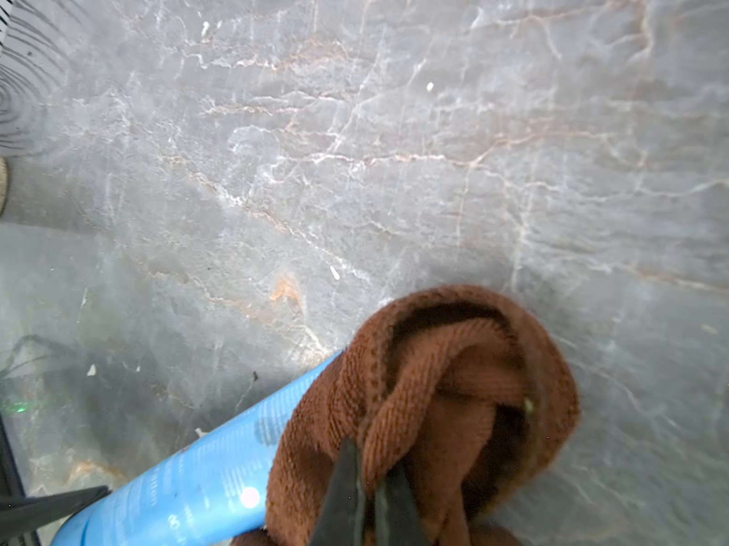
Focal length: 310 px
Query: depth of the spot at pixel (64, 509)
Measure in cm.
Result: 13.2
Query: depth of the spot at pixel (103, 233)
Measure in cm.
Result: 21.0
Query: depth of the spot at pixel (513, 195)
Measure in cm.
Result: 9.4
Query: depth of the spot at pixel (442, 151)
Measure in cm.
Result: 10.4
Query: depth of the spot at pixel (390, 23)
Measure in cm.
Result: 11.6
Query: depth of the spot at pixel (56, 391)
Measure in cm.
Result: 22.9
